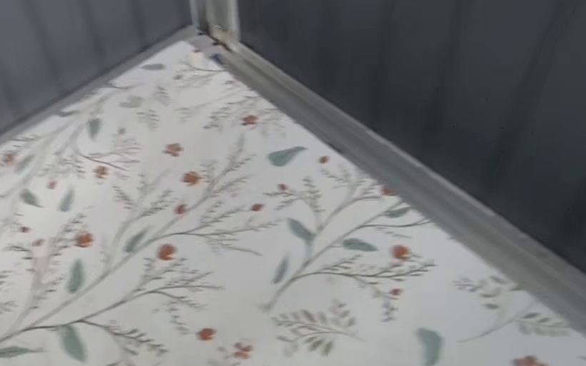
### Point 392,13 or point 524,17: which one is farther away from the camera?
Point 392,13

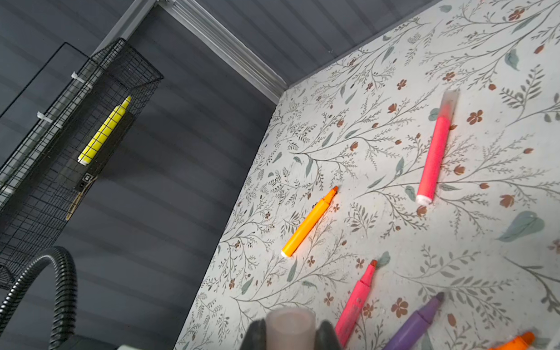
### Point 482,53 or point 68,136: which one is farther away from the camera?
Point 68,136

